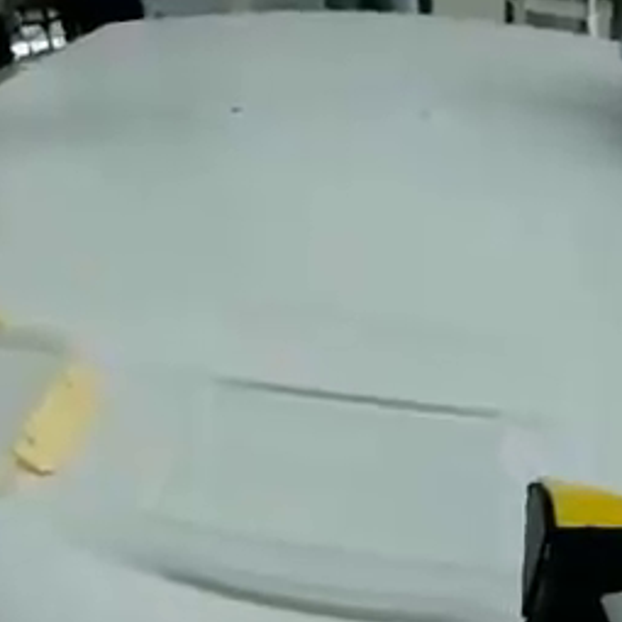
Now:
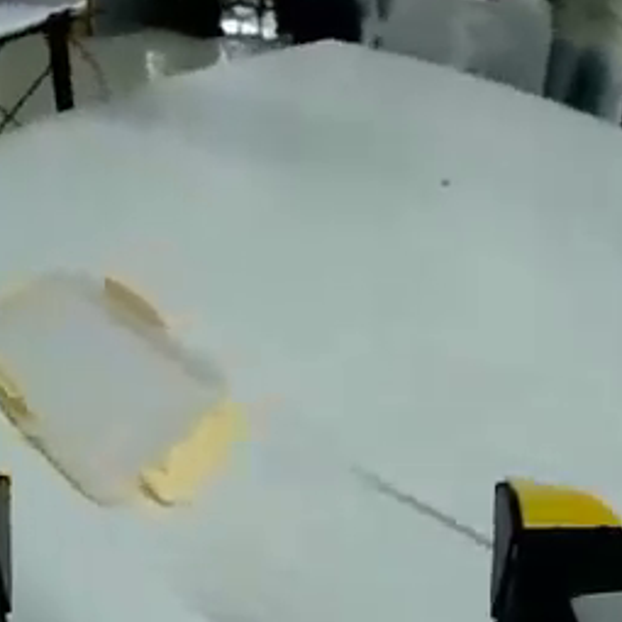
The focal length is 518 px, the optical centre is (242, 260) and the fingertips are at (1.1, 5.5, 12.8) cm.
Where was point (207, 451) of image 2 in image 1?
[68, 413]
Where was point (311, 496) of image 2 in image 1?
[177, 418]
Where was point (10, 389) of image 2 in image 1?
out of view
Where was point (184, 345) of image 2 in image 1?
[17, 327]
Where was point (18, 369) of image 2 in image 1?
out of view
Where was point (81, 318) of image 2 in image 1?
out of view
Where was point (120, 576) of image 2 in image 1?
[27, 553]
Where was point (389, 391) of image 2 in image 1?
[228, 304]
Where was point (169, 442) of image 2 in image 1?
[28, 415]
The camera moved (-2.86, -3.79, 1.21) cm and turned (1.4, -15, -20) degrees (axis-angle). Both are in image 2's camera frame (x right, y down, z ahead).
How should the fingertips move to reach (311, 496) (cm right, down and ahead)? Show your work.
Same point in image 1: (177, 418)
Lens distortion: too large to triangulate
Estimated depth: about 24.1 cm
Right of the camera: about 3.4 cm
Down from the camera: about 11.9 cm
From the fingertips = (right, down, depth) - fingertips = (3.4, 11.9, 24.1) - (1.1, 5.5, 12.8) = (2.3, 6.4, 11.3) cm
Would the fingertips close on that exact spot? no
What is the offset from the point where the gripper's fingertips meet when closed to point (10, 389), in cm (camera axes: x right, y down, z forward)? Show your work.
Same point in image 1: out of view, so can't triangulate
Estimated depth: about 25.4 cm
Right of the camera: about -12.5 cm
Down from the camera: about 7.0 cm
From the fingertips = (right, down, depth) - fingertips = (-12.5, 7.0, 25.4) - (1.1, 5.5, 12.8) = (-13.6, 1.5, 12.6) cm
Would the fingertips close on that exact spot? no
